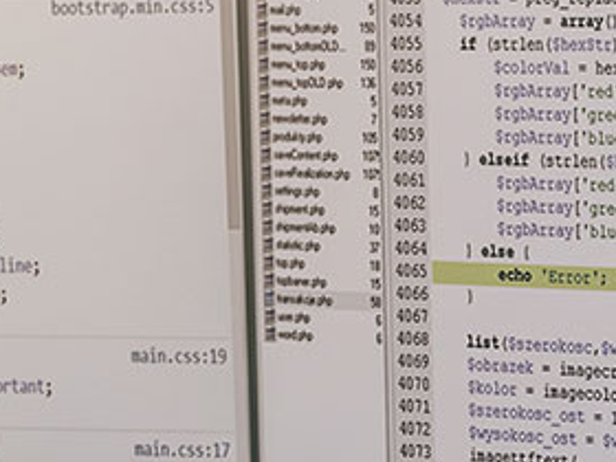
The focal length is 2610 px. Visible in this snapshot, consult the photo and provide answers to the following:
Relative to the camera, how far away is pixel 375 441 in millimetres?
1101

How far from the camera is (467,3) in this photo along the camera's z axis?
106 cm

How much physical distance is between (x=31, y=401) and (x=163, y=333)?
70 millimetres

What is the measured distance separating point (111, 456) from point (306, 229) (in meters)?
0.14

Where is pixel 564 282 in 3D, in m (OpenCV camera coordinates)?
(0.10, 0.02, 1.07)

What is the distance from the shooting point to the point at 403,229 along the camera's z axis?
1080 mm

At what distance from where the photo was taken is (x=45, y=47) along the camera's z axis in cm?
111

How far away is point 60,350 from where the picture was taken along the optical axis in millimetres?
1127

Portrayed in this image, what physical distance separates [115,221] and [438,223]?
140 millimetres

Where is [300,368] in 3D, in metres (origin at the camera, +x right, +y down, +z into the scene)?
(0.00, 0.06, 1.10)

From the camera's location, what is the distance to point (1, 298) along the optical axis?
3.71ft

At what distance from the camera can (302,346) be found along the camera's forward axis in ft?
3.60

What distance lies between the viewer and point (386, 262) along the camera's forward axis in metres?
1.09

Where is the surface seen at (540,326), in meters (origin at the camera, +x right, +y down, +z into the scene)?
(0.09, 0.04, 1.07)

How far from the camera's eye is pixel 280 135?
109 cm
